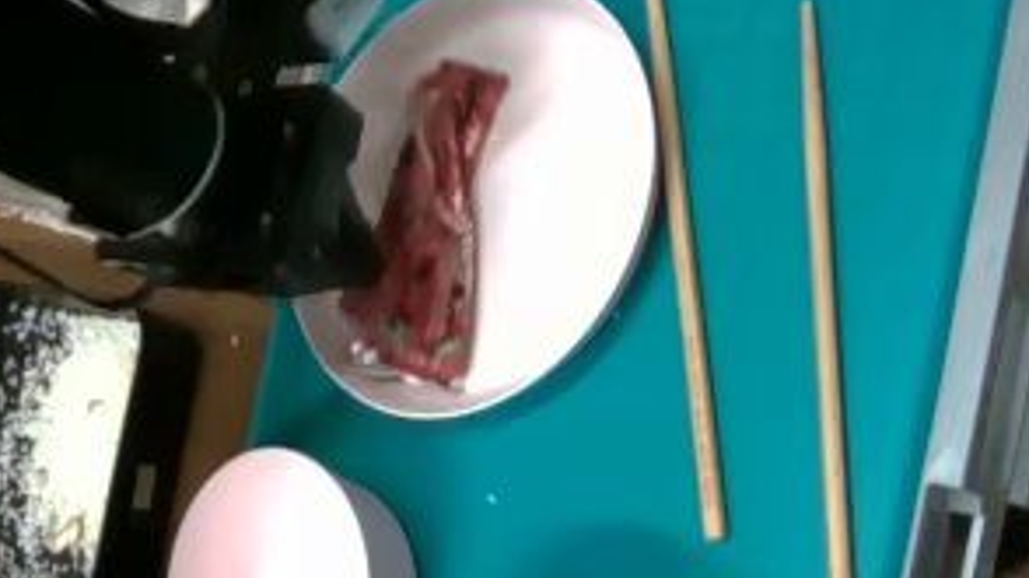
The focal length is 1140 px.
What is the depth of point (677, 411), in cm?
40.7
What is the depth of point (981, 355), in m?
0.257
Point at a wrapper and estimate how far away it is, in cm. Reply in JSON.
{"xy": [435, 225], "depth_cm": 47.6}
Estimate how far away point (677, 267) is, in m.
0.409
